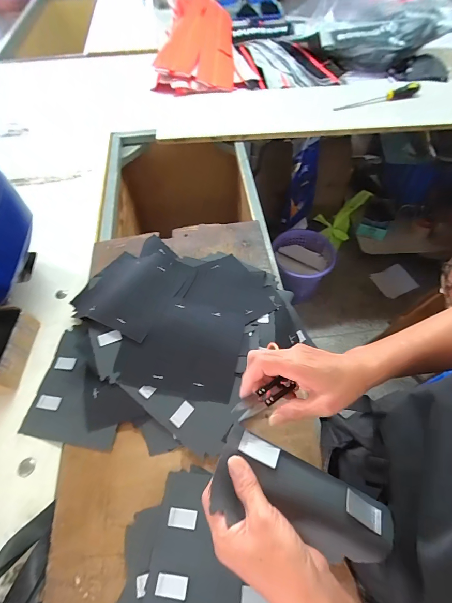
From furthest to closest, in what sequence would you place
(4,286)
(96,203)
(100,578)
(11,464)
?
(96,203), (4,286), (11,464), (100,578)

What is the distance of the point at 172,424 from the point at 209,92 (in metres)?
1.22

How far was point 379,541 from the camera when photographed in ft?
0.83

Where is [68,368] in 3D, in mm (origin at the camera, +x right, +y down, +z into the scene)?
(-287, 122, 523)

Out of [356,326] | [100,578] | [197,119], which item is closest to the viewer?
[100,578]

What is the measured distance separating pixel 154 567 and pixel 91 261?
0.58 meters

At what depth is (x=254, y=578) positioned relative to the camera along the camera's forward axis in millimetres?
212

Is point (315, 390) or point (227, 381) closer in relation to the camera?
point (315, 390)

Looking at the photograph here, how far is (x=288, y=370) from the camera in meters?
0.27

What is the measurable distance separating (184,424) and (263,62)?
1.70m

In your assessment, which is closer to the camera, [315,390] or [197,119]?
[315,390]

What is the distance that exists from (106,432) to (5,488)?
0.16 meters

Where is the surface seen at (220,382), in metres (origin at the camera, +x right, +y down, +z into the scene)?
(-0.010, 0.131, 0.467)

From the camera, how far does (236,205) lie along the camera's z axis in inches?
50.58

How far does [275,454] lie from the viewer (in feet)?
0.89

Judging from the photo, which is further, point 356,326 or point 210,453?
point 356,326

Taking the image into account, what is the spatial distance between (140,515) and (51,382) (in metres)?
0.27

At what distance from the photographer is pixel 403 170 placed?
1286 mm

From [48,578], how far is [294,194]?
1.42 metres

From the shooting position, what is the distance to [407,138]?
3.805 ft

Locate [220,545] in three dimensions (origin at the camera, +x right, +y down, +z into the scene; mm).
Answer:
(-4, 193, 228)

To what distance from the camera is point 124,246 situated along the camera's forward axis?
69.2cm

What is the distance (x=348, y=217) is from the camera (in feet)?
4.91
